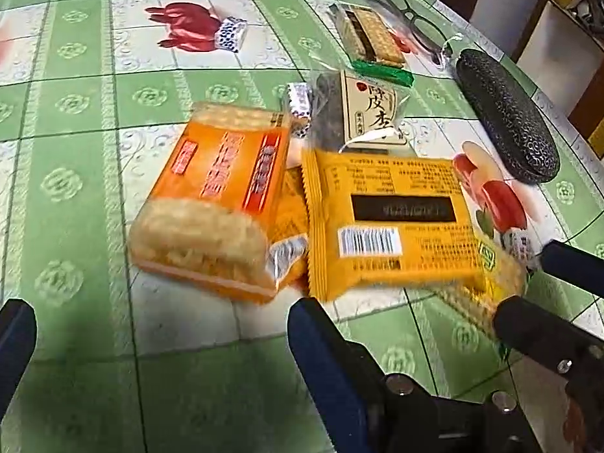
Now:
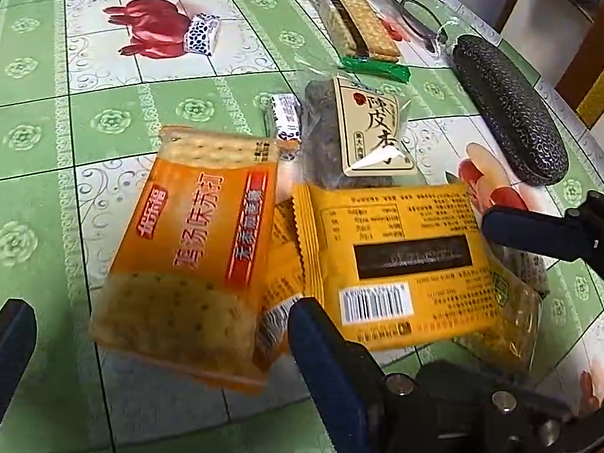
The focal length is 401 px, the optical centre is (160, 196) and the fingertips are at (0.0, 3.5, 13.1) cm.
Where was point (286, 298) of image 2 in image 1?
[292, 236]
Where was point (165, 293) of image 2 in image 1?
[192, 218]
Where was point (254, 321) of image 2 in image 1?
[265, 242]
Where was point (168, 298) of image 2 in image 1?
[194, 221]
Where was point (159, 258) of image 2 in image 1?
[188, 190]
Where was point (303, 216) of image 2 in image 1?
[309, 174]
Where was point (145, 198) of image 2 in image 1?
[179, 148]
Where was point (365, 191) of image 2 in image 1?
[362, 155]
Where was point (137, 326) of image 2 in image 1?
[167, 243]
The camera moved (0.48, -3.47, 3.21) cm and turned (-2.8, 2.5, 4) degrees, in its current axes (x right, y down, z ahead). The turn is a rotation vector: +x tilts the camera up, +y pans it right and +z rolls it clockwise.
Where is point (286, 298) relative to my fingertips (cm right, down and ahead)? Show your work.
In image 1: (292, 236)
Lens distortion: small
Without the rotation = (292, 236) rotated by (2.8, -2.5, -4) degrees = (274, 207)
Disparity in y = 207 - 298 = -91 px
Pixels from centre = 207 - 196 = 11 px
Depth = (focal length * move down - pixels from centre * move ahead) / disparity = (401 * (-3.47) - 11 * 3.21) / (-91) = (-1391.47 - 35.31) / (-91) = -1426.78 / (-91) = 15.7 cm
Right of the camera ≈ 5.2 cm
Down from the camera ≈ 4.2 cm
Offset = (right, down, depth) - fingertips = (5.2, 4.2, 15.7) - (0.0, 3.5, 13.1) = (5.2, 0.7, 2.6) cm
Between the fingers? no
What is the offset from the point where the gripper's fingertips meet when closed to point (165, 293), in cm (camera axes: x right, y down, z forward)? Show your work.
In image 1: (192, 218)
Lens distortion: small
Without the rotation = (192, 218) rotated by (2.8, -2.5, -4) degrees = (175, 197)
Disparity in y = 197 - 293 = -96 px
Pixels from centre = 197 - 196 = 1 px
Depth = (focal length * move down - pixels from centre * move ahead) / disparity = (401 * (-3.47) - 1 * 3.21) / (-96) = (-1391.47 - 3.21) / (-96) = -1394.68 / (-96) = 14.5 cm
Right of the camera = (x - centre x) * depth / focal length = (165 - 160) * 14.5 / 401 = 0.2 cm
Down from the camera = (y - centre y) * depth / focal length = (293 - 196) * 14.5 / 401 = 3.5 cm
Offset = (right, down, depth) - fingertips = (0.2, 3.5, 14.5) - (0.0, 3.5, 13.1) = (0.2, 0.0, 1.4) cm
Between the fingers? maybe
